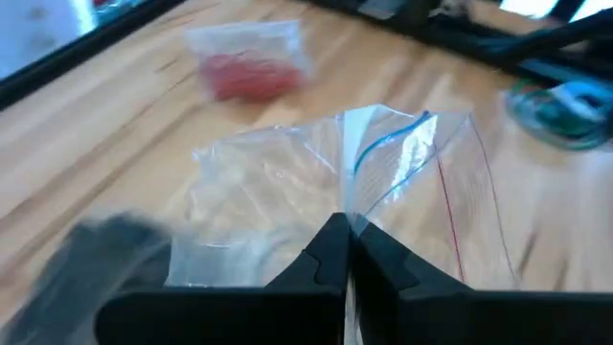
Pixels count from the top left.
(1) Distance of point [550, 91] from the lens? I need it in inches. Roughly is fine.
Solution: 15 in
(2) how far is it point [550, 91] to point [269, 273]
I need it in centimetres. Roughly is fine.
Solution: 41 cm
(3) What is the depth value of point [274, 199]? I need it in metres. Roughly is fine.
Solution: 0.32 m
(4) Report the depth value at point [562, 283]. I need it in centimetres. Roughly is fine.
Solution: 28 cm
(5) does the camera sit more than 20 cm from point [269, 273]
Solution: yes
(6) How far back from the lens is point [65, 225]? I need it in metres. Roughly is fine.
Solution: 0.30 m
